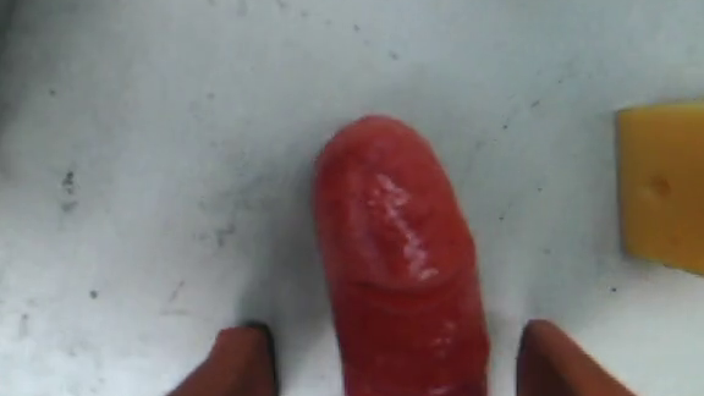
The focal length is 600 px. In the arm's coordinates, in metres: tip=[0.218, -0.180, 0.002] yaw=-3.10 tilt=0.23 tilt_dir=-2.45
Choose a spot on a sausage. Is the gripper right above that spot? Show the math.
Sausage: pixel (403, 348)
Going straight down, the gripper lands at: (397, 370)
Error right in the image ≈ -0.002 m
Error up in the image ≈ 0.013 m
Image right, in the arm's axes = (cos(yaw), sin(yaw)) = (cos(-3.10), sin(-3.10)) = (-0.999, -0.042)
Image up, in the arm's axes = (-sin(yaw), cos(yaw)) = (0.042, -0.999)
Move = error right × image right + error up × image up = -0.002 × (-0.999, -0.042) + 0.013 × (0.042, -0.999) = (0.003, -0.013) m
Target = tip + move = (0.218, -0.180) + (0.003, -0.013) = (0.221, -0.193) m
Length of the move = √(0.003² + (-0.013)²) = 0.013 m
Lined up (within 0.02 m)? 0.013 < 0.02, so yes
